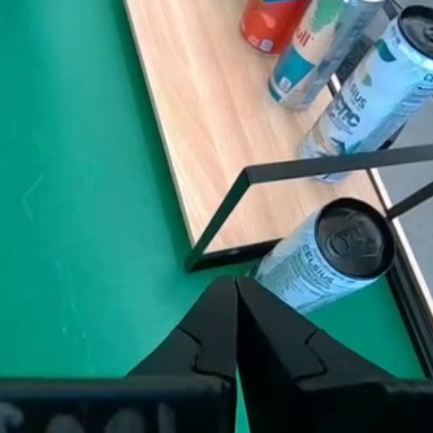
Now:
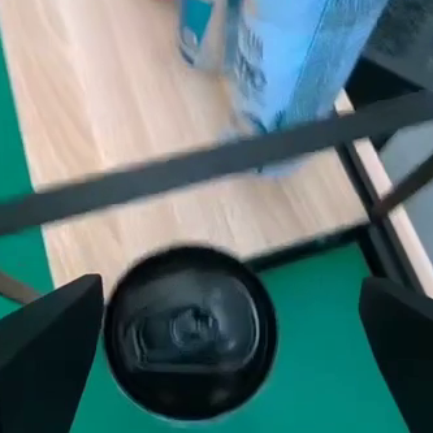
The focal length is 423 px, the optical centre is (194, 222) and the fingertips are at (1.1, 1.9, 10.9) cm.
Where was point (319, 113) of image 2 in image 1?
[379, 144]
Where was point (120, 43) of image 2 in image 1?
[227, 76]
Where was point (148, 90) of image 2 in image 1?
[247, 111]
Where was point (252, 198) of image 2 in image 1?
[316, 193]
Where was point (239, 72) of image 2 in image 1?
[339, 113]
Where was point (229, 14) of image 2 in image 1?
[319, 74]
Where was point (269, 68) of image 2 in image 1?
[364, 115]
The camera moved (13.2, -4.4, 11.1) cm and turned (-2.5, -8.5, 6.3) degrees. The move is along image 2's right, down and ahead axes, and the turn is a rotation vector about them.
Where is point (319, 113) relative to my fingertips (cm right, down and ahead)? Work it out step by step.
Same point in image 1: (379, 144)
Lens distortion: small
Without the rotation = (379, 144) rotated by (2.5, 8.5, -6.3) degrees = (450, 92)
Shift in x = 450 − 319 = 131 px
Pixels from centre = 450 − 194 = 256 px
Depth = (focal length × move right − pixels from centre × move ahead) ÷ shift = (423 × 13.2 − 256 × 11.1) ÷ 131 = (5583.6 − 2841.6) ÷ 131 = 2742 ÷ 131 = 20.9 cm
Right of the camera = (x − centre x) × depth ÷ focal length = (319 − 194) × 20.9 ÷ 423 = 6.2 cm
Down from the camera = (y − centre y) × depth ÷ focal length = (113 − 222) × 20.9 ÷ 423 = -5.4 cm
From the fingertips = (right, down, depth) − fingertips = (6.2, -5.4, 20.9) − (1.1, 1.9, 10.9) = (5.1, -7.3, 10.0) cm
Would the fingertips close on that exact spot? no
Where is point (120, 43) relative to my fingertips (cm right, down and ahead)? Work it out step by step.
Same point in image 1: (227, 76)
Lens distortion: small
Without the rotation = (227, 76) rotated by (2.5, 8.5, -6.3) degrees = (274, 45)
Shift in x = 274 − 120 = 154 px
Pixels from centre = 274 − 194 = 80 px
Depth = (focal length × move right − pixels from centre × move ahead) ÷ shift = (423 × 13.2 − 80 × 11.1) ÷ 154 = (5583.6 − 888) ÷ 154 = 4695.6 ÷ 154 = 30.5 cm
Right of the camera = (x − centre x) × depth ÷ focal length = (120 − 194) × 30.5 ÷ 423 = -5.3 cm
Down from the camera = (y − centre y) × depth ÷ focal length = (43 − 222) × 30.5 ÷ 423 = -12.9 cm
From the fingertips = (right, down, depth) − fingertips = (-5.3, -12.9, 30.5) − (1.1, 1.9, 10.9) = (-6.4, -14.8, 19.6) cm
Would the fingertips close on that exact spot? no
